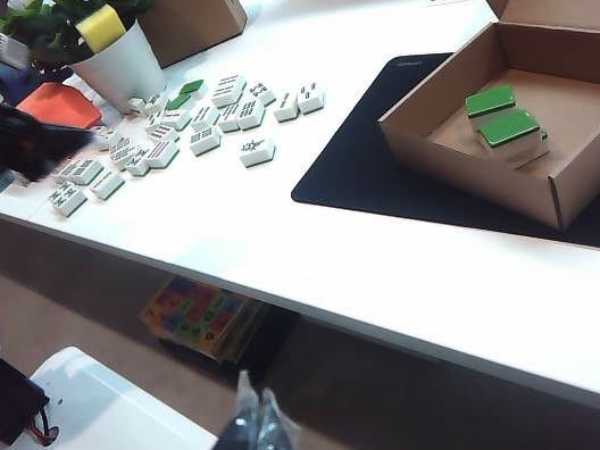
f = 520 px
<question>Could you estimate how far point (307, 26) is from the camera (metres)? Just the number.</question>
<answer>0.966</answer>
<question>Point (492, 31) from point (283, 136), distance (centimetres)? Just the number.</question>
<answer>29.8</answer>
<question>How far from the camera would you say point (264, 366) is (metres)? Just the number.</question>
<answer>1.497</answer>
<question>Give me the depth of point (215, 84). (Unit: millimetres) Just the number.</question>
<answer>964</answer>
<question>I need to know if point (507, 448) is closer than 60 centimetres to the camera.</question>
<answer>no</answer>
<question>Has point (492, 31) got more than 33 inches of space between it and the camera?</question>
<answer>no</answer>
